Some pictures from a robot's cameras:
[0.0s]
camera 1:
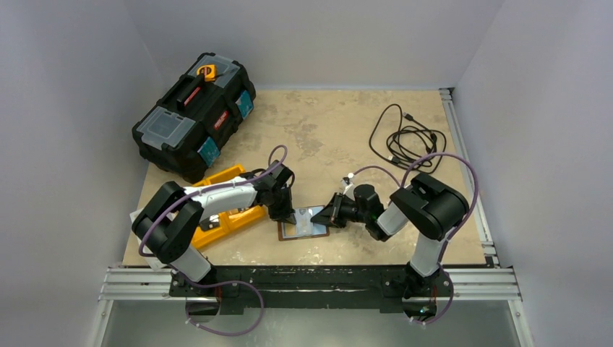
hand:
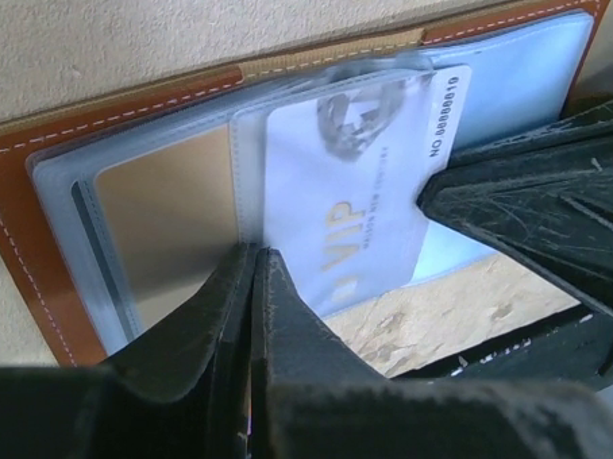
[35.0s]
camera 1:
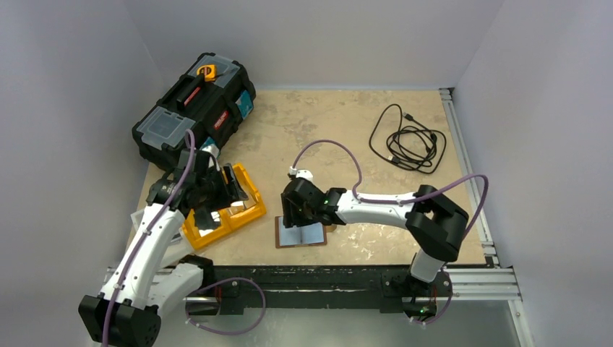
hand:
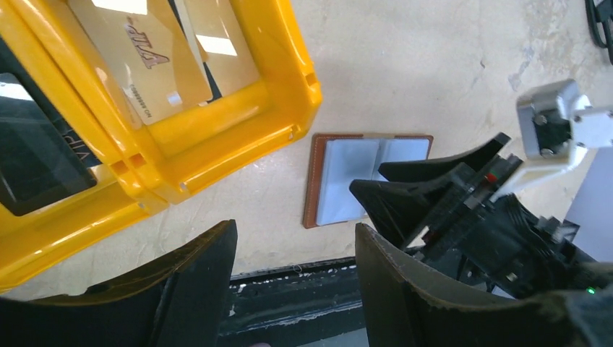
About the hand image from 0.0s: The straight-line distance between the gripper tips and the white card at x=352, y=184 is 0.032 metres.
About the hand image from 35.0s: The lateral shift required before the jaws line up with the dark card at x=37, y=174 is 0.175 metres to the left.
